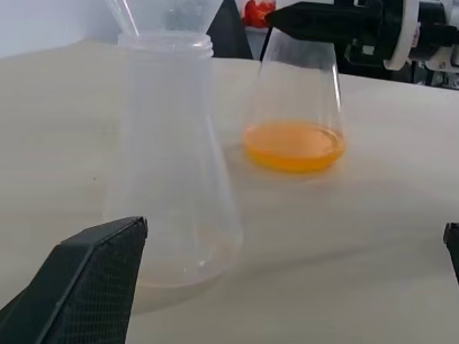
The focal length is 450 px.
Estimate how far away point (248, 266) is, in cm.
28.1
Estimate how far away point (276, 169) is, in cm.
42.6
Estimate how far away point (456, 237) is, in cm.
9.9
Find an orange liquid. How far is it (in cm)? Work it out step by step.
Pixel: (282, 145)
Endpoints: (244, 146), (343, 146)
Size in the image = 343 - 244 = 99 px
True size ≈ 8.8 cm
Distance = focal length · true size / size in the image = 450 · 8.8 / 99 = 40.0 cm
